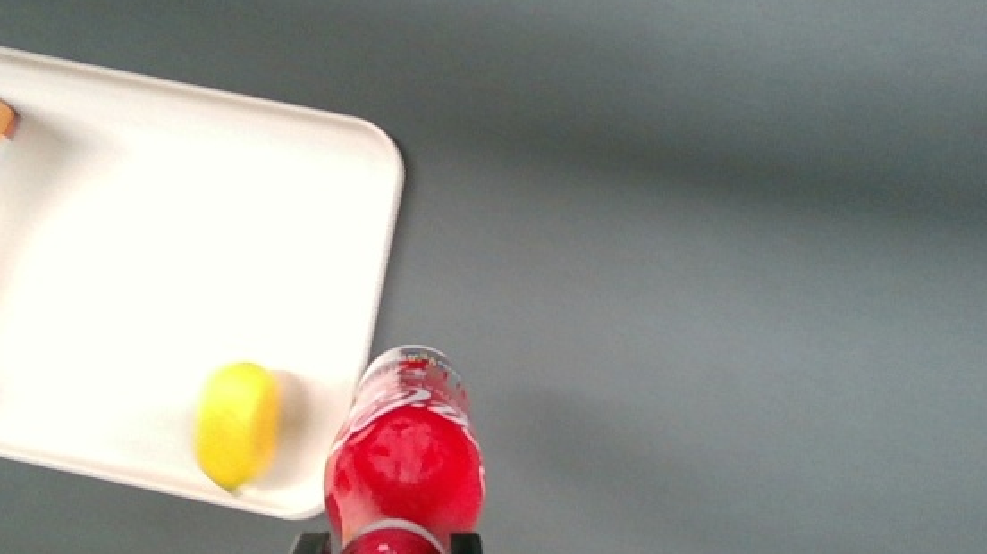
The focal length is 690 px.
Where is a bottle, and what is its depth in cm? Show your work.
Position in the image: (399, 460)
Edge pixels: (326, 512), (480, 512)
Span in the image = 480 - 326 = 154 px
True span ≈ 4.2 cm
Distance from the camera = focal length · true span / span in the image = 690 · 4.2 / 154 = 18.8 cm
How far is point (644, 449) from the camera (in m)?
0.463
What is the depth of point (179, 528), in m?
0.474
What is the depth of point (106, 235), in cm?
46.8
